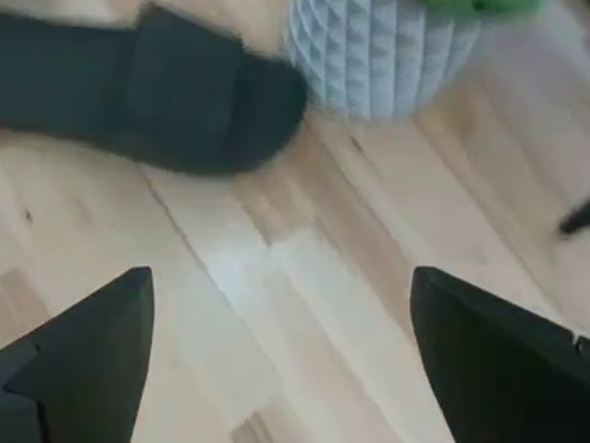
<question>Estimate the gripper-frame move that brings the fingertips to the white patterned pot at (x=389, y=27). Answer in a sentence.</question>
<answer>In the tool frame, the white patterned pot at (x=389, y=27) is offset from the fingertips by 3.1 inches right, 1.5 inches up and 8.8 inches forward.</answer>
